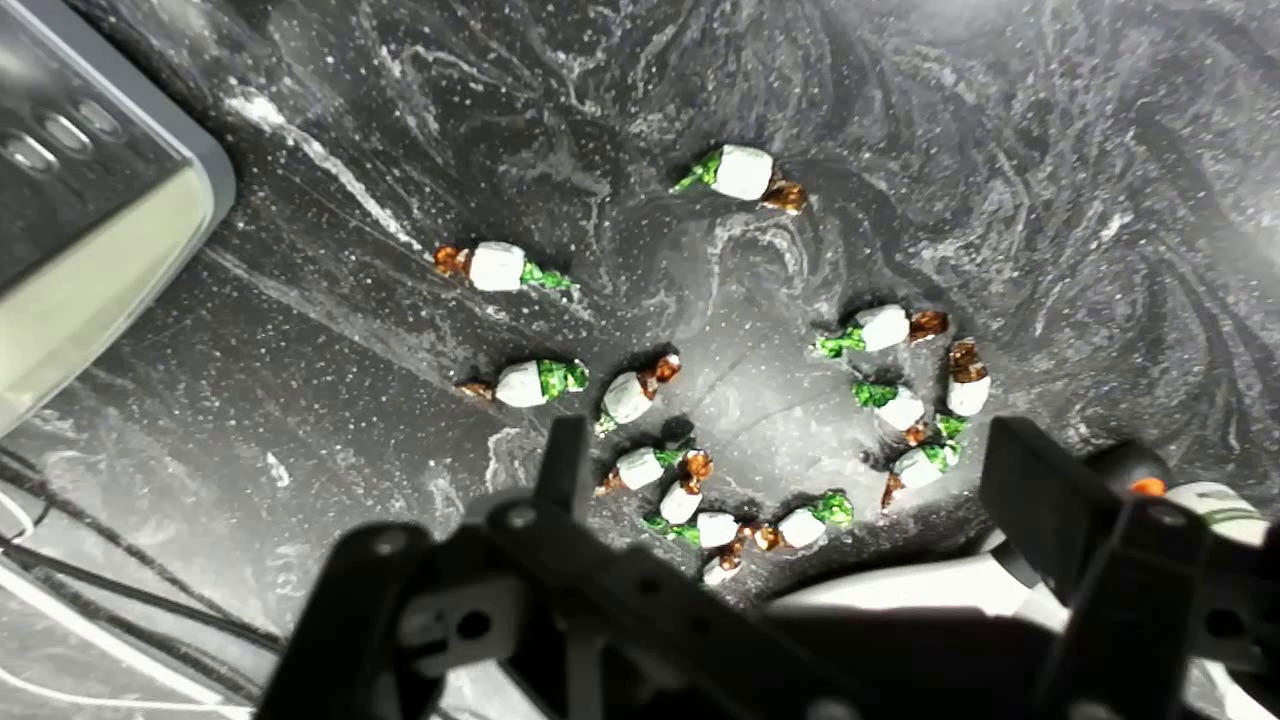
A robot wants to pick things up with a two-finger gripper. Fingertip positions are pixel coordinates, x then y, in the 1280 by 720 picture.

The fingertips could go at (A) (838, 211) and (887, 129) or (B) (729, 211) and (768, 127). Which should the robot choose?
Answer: B

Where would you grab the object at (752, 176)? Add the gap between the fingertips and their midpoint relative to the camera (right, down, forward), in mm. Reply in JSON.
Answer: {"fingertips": [[730, 217], [755, 118]], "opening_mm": 43, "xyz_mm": [41, -82, 309]}

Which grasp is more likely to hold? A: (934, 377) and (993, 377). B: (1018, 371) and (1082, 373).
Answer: A

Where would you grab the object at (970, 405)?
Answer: [[927, 373], [1003, 370]]

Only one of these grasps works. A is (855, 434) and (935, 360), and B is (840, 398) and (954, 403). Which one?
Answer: A

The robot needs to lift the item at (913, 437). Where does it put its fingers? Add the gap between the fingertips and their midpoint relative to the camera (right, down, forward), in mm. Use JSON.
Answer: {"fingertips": [[867, 426], [931, 376]], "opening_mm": 42, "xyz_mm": [132, 20, 384]}

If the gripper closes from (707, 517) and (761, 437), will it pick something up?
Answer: No

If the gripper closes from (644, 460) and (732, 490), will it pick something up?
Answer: No

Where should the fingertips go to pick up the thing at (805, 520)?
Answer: [[682, 557], [732, 480]]

